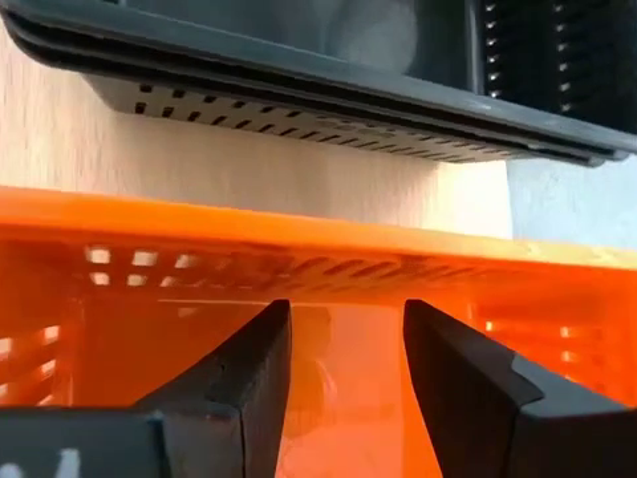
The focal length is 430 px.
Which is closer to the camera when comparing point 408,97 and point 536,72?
point 408,97

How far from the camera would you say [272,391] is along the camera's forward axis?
0.254 ft

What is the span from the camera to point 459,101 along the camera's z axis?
0.098 meters

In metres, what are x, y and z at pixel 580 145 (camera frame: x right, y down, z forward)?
(0.073, -0.026, 0.120)

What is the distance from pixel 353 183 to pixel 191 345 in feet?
0.262

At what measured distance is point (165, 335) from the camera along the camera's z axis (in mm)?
124

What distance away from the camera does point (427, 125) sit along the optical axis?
110mm

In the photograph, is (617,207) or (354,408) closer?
(354,408)

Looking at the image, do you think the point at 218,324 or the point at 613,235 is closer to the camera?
the point at 218,324

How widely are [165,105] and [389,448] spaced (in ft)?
0.433

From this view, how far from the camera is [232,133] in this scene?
14.3cm

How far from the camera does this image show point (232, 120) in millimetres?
125

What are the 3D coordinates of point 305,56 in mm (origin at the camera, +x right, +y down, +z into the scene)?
(-2, -35, 83)

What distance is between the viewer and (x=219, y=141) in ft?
0.460

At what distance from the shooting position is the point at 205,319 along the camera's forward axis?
0.129 meters

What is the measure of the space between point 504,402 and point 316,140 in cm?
10.4

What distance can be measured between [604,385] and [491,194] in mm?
89

